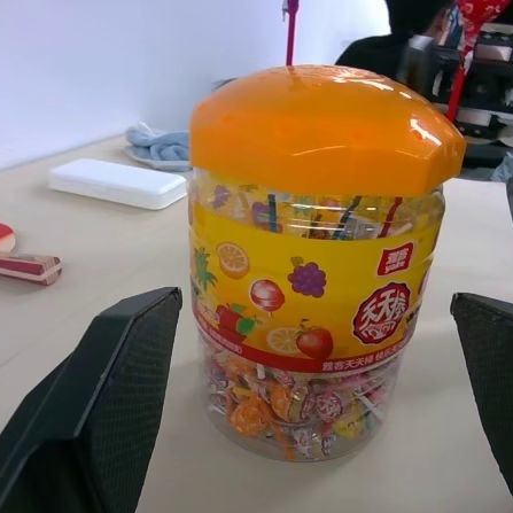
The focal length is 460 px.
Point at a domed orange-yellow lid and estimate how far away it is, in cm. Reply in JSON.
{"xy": [303, 129], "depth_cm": 16.7}
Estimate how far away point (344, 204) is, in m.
0.176
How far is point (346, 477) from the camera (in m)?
0.266
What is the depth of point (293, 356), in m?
0.212
